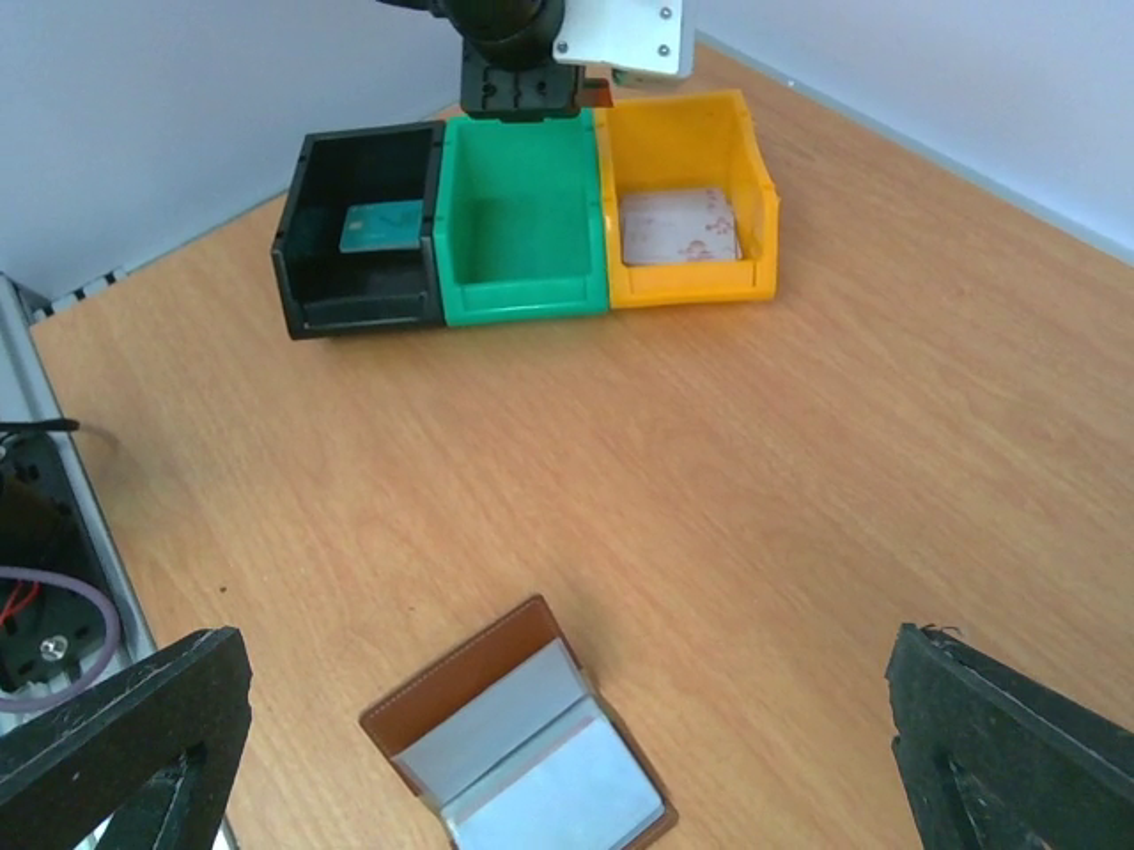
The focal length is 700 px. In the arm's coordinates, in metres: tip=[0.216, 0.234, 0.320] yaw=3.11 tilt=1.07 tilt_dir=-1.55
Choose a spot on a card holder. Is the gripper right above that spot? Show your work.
Card holder: pixel (473, 712)
Where the gripper would land: (617, 840)
Offset right in the image ~ -0.067 m
Offset up in the image ~ 0.051 m
Image right, in the arm's axes = (cos(yaw), sin(yaw)) = (cos(3.11), sin(3.11)) = (-1.000, 0.032)
Image up, in the arm's axes = (-sin(yaw), cos(yaw)) = (-0.032, -1.000)
Move = offset right * image right + offset up * image up = -0.067 * (-1.000, 0.032) + 0.051 * (-0.032, -1.000) = (0.065, -0.053) m
Target = tip + move = (0.216, 0.234) + (0.065, -0.053) = (0.281, 0.181) m
Distance to move = sqrt(0.065**2 + (-0.053)**2) = 0.084 m
Lined up (within 0.02 m)? 0.084 >= 0.02, so no
